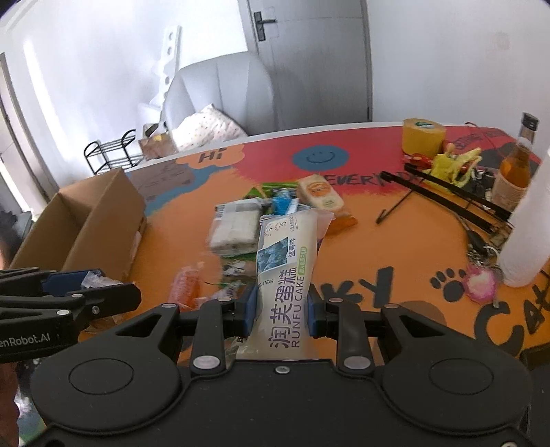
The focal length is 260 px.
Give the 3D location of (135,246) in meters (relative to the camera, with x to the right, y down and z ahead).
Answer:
(-0.202, 0.025, 0.313)

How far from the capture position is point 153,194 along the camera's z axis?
1.423ft

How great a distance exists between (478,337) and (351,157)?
0.34 metres

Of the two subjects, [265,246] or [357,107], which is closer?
[265,246]

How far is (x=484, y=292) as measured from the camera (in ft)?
0.64

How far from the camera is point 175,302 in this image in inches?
9.23

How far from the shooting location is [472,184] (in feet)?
0.98

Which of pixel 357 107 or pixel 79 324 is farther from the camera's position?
pixel 357 107

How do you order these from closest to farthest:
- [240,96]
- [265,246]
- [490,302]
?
1. [265,246]
2. [490,302]
3. [240,96]

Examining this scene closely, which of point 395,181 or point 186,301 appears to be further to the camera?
point 395,181

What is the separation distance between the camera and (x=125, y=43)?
1.34 m

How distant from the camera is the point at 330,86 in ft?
5.60

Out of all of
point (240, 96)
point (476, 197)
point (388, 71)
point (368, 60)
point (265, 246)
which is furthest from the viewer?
point (368, 60)

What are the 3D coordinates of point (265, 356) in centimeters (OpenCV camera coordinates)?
(-0.7, 5.7, 10.4)

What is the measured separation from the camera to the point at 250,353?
106 mm

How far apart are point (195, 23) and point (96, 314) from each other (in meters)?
2.01

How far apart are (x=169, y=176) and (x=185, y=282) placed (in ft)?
0.97

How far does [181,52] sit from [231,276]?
195.2 centimetres

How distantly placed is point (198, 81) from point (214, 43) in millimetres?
900

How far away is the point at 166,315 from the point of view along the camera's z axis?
8.0cm

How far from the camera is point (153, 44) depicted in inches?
54.86

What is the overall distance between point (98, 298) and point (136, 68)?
7.119ft

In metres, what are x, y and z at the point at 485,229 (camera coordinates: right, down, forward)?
(0.244, 0.002, 0.239)
